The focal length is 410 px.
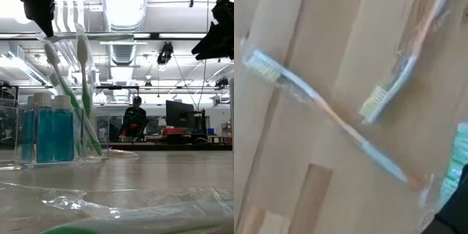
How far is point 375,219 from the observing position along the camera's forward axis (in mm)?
360

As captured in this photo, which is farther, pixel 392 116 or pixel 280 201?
pixel 280 201

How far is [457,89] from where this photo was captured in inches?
13.28

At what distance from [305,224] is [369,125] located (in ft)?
0.341

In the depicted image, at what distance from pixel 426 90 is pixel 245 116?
162mm

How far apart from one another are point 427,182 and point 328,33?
15.4 cm

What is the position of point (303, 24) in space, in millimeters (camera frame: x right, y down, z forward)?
(-39, -80, 378)

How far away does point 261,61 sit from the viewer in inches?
15.29

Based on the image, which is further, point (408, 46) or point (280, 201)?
point (280, 201)

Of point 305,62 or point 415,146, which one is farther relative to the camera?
point 305,62

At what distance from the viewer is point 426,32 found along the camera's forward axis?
34.1cm

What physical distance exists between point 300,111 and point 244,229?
0.383ft

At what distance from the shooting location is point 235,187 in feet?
1.310

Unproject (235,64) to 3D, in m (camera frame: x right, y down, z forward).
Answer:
(-0.098, -0.047, 0.398)

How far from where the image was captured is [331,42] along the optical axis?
0.371 m

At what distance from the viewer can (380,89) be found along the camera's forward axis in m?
0.353

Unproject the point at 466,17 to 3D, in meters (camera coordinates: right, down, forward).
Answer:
(0.096, -0.084, 0.334)

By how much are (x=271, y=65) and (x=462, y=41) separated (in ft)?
0.547

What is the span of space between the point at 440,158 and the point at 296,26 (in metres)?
0.170

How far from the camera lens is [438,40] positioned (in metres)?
0.342

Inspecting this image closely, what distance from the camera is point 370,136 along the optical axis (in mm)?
360
